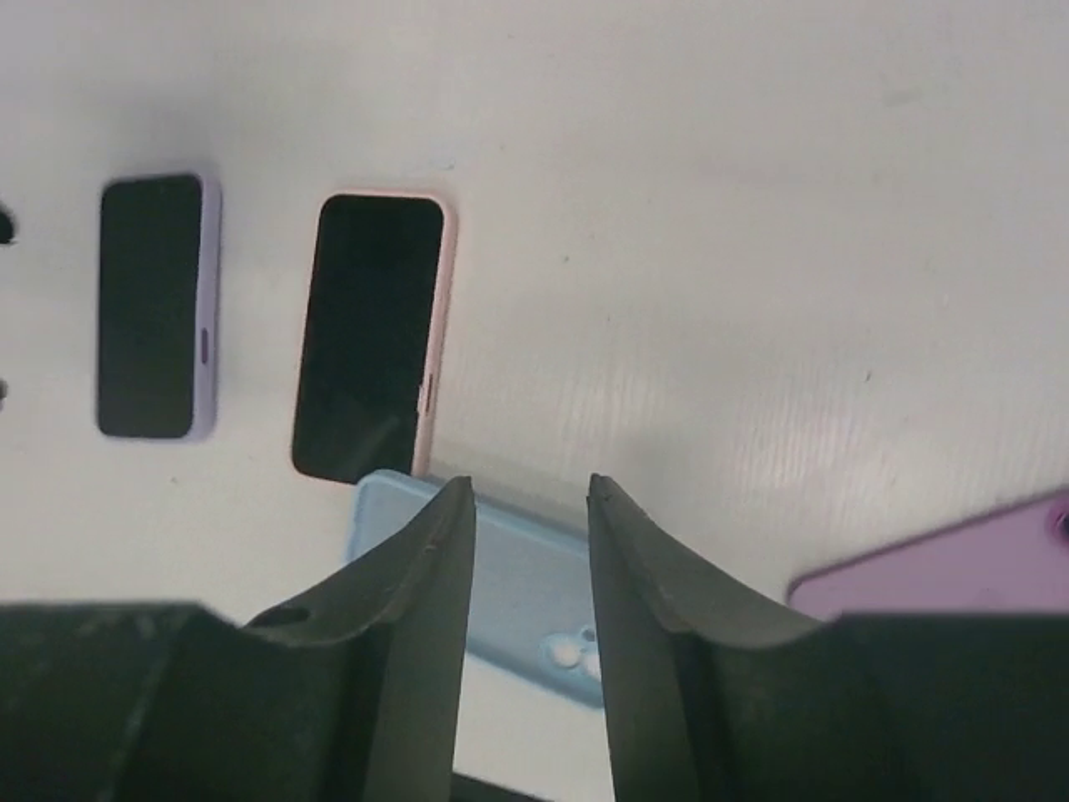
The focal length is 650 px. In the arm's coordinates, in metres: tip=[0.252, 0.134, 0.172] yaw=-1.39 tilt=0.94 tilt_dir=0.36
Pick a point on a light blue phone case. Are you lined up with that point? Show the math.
Light blue phone case: pixel (531, 605)
Spot straight below the gripper: (619, 458)
Gap right in the image ≈ -0.044 m
Gap up in the image ≈ -0.071 m
Image right, in the arm's axes = (cos(yaw), sin(yaw)) = (cos(-1.39), sin(-1.39)) = (0.180, -0.984)
Image up, in the arm's axes = (-sin(yaw), cos(yaw)) = (0.984, 0.180)
Move = gap right × image right + gap up × image up = -0.044 × (0.180, -0.984) + (-0.071) × (0.984, 0.180) = (-0.078, 0.031) m
New position = tip + move = (0.252, 0.134) + (-0.078, 0.031) = (0.174, 0.165) m
Length of the move = √((-0.078)² + 0.031²) = 0.084 m
Lined up (within 0.02 m)? 0.084 ≥ 0.02, so no
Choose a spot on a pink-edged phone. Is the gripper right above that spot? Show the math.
Pink-edged phone: pixel (385, 243)
Spot straight below the gripper: (619, 458)
Gap right in the image ≈ -0.115 m
Gap up in the image ≈ 0.107 m
Image right, in the arm's axes = (cos(yaw), sin(yaw)) = (cos(-1.39), sin(-1.39)) = (0.180, -0.984)
Image up, in the arm's axes = (-sin(yaw), cos(yaw)) = (0.984, 0.180)
Move = gap right × image right + gap up × image up = -0.115 × (0.180, -0.984) + 0.107 × (0.984, 0.180) = (0.085, 0.132) m
New position = tip + move = (0.252, 0.134) + (0.085, 0.132) = (0.337, 0.266) m
Length of the move = √(0.085² + 0.132²) = 0.157 m
Lined up (within 0.02 m)? 0.157 ≥ 0.02, so no
